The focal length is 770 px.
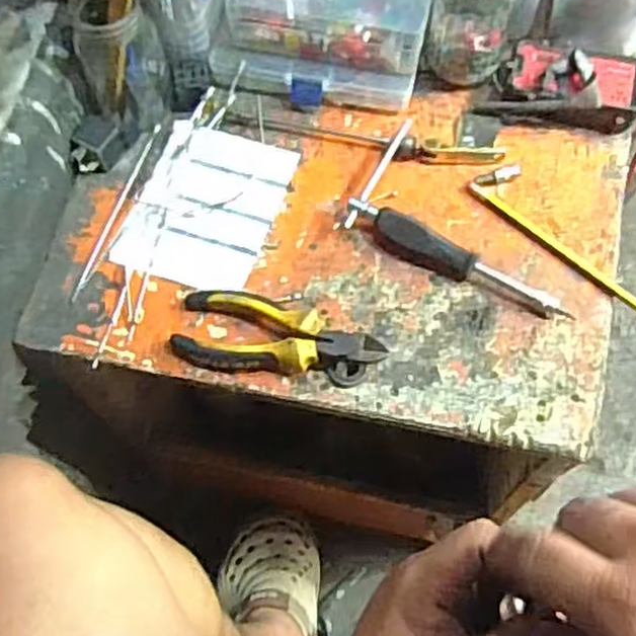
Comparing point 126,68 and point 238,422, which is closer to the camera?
point 126,68

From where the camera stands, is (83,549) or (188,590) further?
(188,590)

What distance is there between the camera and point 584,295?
0.586 meters

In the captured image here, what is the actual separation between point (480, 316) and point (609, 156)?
0.180 metres

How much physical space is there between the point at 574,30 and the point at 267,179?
288 millimetres

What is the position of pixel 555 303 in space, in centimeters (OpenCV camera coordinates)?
(18.0, -1.1, 58.1)

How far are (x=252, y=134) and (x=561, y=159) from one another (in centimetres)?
25.7

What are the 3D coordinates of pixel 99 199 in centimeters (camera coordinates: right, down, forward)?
(-17.8, -9.6, 64.6)

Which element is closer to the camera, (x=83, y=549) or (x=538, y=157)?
(x=83, y=549)

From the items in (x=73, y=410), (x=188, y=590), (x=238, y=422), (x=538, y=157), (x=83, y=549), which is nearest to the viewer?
(x=83, y=549)

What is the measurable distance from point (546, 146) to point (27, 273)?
43.0 centimetres

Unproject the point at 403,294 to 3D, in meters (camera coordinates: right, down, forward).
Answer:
(0.066, -0.018, 0.597)

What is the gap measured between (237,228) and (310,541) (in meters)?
0.474

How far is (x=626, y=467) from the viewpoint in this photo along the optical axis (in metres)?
1.005

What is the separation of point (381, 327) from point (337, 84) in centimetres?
21.6

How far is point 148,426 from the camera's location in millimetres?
849

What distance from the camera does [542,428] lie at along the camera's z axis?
546 millimetres

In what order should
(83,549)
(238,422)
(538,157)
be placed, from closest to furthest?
(83,549), (538,157), (238,422)

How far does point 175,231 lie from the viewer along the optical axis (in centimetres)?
62.3

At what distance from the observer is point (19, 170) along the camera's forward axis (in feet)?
1.928

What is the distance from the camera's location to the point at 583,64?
63.4 centimetres

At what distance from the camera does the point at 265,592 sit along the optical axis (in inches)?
33.77

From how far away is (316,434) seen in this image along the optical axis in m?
1.003
